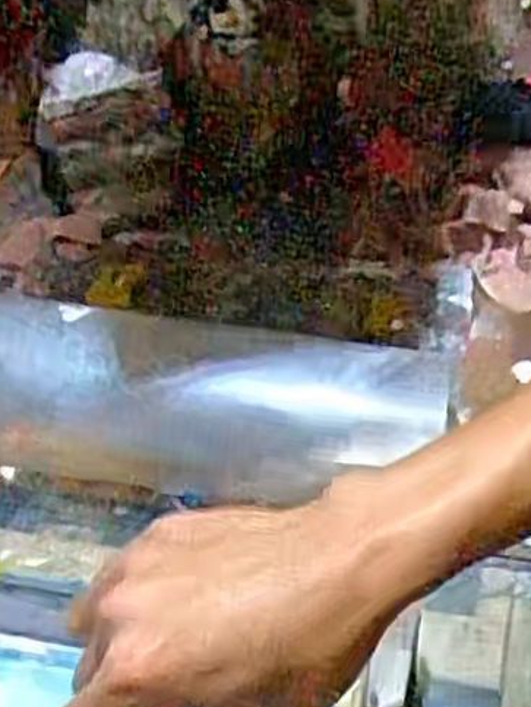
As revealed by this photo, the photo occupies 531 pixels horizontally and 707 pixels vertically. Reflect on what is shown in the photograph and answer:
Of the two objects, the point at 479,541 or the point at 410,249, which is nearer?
the point at 479,541

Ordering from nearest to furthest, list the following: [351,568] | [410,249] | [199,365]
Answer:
[351,568]
[199,365]
[410,249]

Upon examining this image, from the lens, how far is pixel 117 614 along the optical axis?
1.066 ft

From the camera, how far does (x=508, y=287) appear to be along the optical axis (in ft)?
2.117

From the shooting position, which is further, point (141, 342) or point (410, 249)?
point (410, 249)

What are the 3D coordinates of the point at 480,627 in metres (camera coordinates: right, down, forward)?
(0.108, 0.138, 0.482)

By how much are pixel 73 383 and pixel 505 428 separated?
27.3cm

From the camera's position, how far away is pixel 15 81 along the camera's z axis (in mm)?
766

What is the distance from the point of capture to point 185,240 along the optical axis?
2.259 feet

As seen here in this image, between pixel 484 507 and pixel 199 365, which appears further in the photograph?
pixel 199 365

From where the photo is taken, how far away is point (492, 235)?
0.665 m

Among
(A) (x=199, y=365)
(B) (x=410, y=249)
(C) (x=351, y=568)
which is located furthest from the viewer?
(B) (x=410, y=249)

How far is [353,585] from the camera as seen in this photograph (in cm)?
31.9

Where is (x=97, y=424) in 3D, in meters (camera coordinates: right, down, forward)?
(-0.092, 0.040, 0.548)

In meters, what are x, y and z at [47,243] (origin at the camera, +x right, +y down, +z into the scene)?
(-0.144, -0.072, 0.677)

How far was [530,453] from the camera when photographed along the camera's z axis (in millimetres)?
344

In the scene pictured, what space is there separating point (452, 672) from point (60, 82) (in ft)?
1.759

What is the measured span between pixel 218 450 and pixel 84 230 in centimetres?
20.7

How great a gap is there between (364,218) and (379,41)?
0.506 feet

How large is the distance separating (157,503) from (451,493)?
0.259 meters

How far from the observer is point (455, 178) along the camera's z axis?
26.49 inches

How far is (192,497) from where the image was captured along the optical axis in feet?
1.827

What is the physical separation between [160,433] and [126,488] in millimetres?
39
